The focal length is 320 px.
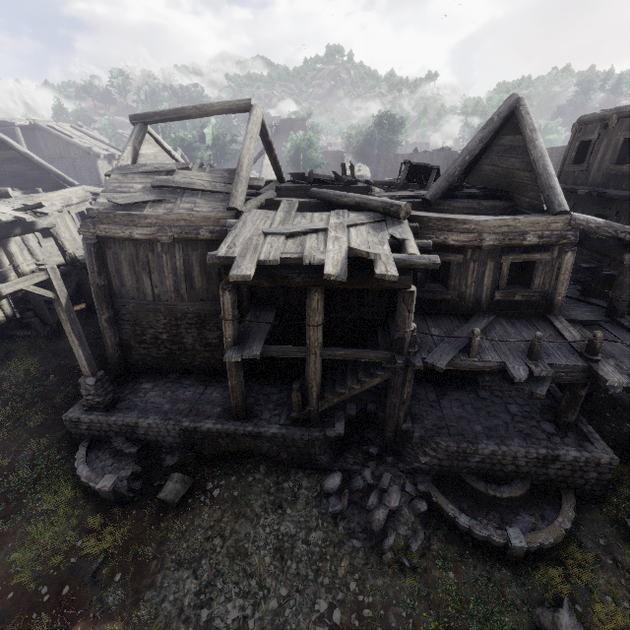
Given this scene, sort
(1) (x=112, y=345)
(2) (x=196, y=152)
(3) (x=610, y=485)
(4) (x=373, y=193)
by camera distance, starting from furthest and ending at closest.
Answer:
(2) (x=196, y=152) → (4) (x=373, y=193) → (1) (x=112, y=345) → (3) (x=610, y=485)

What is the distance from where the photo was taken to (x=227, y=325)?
27.2ft

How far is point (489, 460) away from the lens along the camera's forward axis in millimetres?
8539

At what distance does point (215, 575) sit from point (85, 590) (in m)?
3.06

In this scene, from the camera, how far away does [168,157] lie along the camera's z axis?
14.2m

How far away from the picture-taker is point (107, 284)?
1059cm

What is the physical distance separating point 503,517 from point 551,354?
4.40 metres

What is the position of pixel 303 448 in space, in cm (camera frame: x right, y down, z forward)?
(-33, 393, 927)

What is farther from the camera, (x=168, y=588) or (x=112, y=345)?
(x=112, y=345)

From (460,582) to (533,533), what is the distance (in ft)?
7.01

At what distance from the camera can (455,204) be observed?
11.0 meters

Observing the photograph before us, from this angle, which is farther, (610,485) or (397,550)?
(610,485)

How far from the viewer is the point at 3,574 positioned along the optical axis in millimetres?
7793

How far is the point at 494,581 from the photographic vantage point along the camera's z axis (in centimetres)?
738

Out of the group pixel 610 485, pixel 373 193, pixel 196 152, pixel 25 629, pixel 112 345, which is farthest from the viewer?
pixel 196 152

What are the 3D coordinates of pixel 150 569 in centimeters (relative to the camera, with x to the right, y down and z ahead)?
(-409, 631, 781)

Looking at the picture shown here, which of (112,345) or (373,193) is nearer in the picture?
(112,345)

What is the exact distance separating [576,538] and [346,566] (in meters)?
5.89

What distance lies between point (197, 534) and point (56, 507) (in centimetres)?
435

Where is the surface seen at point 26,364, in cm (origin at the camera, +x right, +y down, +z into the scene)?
(-1150, 198, 1254)

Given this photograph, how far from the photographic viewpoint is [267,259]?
23.1 feet

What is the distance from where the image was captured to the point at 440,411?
32.3ft

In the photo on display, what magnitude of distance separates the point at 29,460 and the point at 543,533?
15.0m
